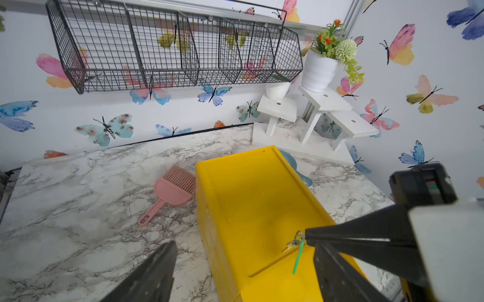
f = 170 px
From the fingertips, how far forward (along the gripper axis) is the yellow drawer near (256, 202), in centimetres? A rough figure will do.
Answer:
Still 15 cm.
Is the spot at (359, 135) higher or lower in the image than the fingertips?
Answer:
The spot at (359, 135) is higher in the image.
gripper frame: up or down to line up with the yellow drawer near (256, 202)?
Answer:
Shift down.
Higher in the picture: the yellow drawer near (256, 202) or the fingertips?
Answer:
In the picture, the yellow drawer near (256, 202) appears higher than the fingertips.
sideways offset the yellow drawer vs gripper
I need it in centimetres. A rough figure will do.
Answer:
I'd say 2 cm right.
